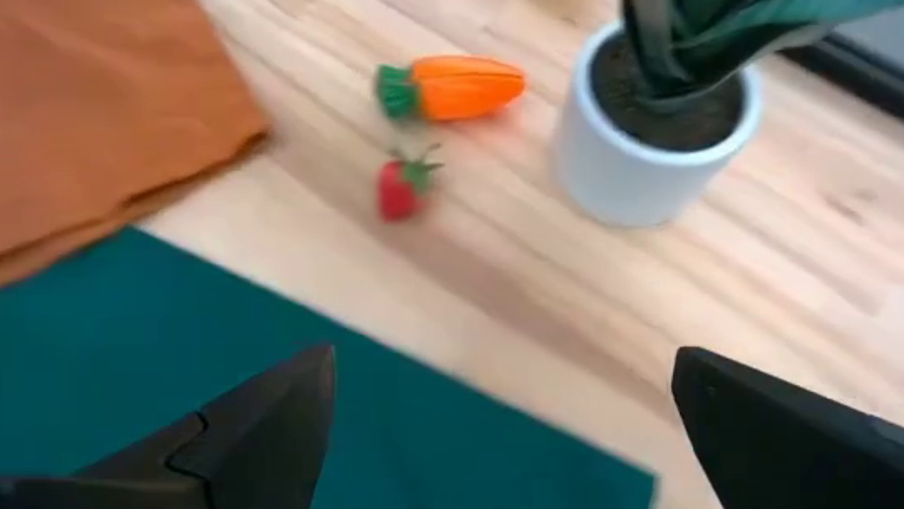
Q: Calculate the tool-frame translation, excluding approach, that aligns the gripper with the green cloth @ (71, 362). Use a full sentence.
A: To center the green cloth @ (71, 362) on the tool axis, the gripper moves 21.8 cm to the left and 9.4 cm down.
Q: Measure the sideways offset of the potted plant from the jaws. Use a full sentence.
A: Measured sideways from the fingers, the position of the potted plant is 9.5 cm to the right.
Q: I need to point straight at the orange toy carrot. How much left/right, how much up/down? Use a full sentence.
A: To line the gripper up with the orange toy carrot, it should move 0.7 cm to the left and 4.6 cm up.
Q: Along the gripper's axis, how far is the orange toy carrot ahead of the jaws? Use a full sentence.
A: Depth-wise, along the approach, the orange toy carrot lies in front of the fingers by 24.9 cm.
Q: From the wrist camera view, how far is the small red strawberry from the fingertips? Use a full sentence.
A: From the fingertips, the distance to the small red strawberry comes to 21.8 cm.
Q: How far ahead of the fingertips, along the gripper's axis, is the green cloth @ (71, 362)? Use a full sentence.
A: The approach depth from the fingertips to the green cloth is about 16.5 cm.
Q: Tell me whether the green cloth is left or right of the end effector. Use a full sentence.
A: In this image, the green cloth sits on the gripper's left.
